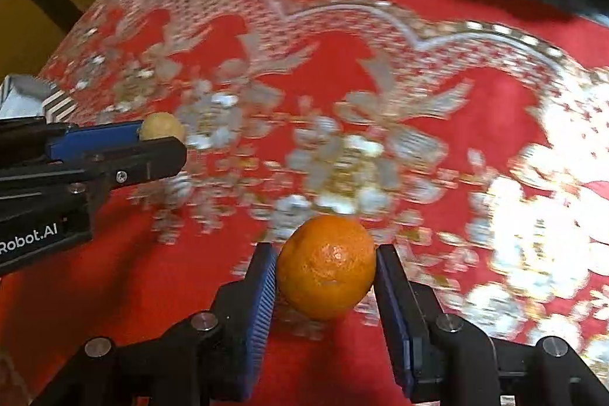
Any idea how wide the orange at (325, 270) is?
A) 3.4 cm
B) 0.8 cm
C) 1.7 cm
Answer: A
